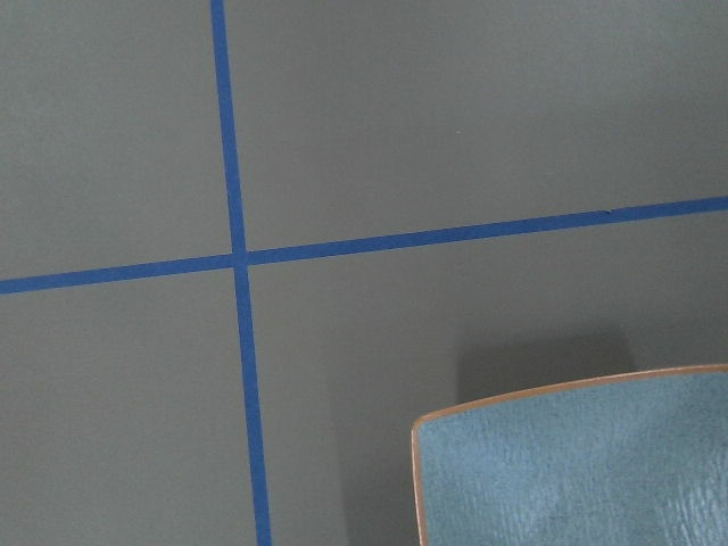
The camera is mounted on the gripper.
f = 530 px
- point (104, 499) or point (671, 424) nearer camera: point (671, 424)
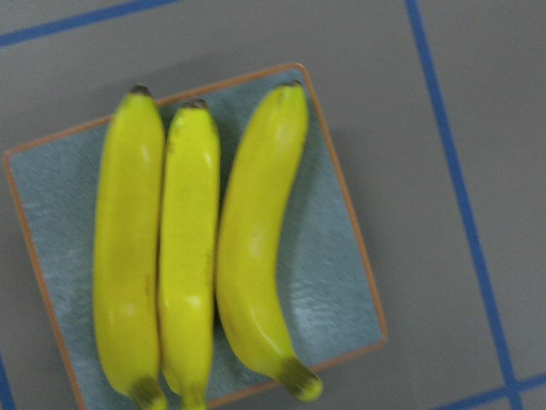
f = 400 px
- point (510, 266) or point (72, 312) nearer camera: point (72, 312)
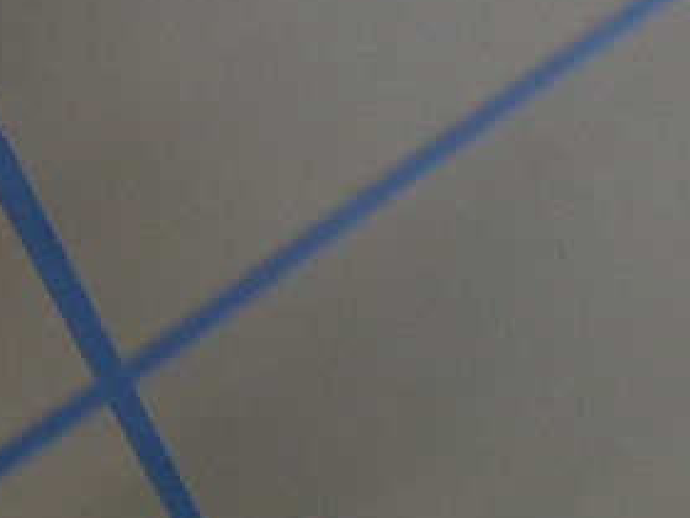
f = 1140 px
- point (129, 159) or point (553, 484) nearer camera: point (129, 159)
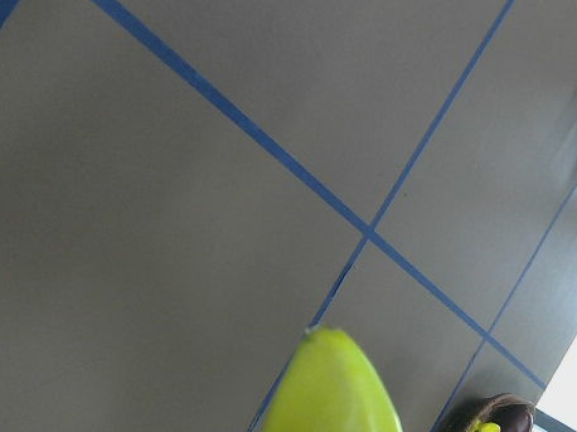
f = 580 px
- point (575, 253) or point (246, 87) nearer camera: point (246, 87)
